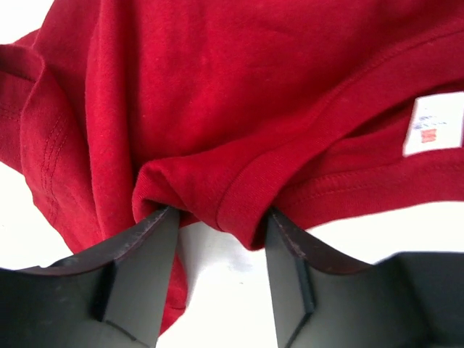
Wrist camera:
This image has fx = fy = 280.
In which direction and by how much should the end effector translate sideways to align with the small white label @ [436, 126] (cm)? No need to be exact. It comes to 10 centimetres right.
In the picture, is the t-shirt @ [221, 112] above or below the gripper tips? The t-shirt @ [221, 112] appears above the gripper tips in the picture.
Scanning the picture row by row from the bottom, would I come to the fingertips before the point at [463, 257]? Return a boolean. False.
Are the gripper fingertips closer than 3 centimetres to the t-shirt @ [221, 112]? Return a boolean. false
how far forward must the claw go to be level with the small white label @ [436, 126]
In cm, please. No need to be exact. 2 centimetres forward.
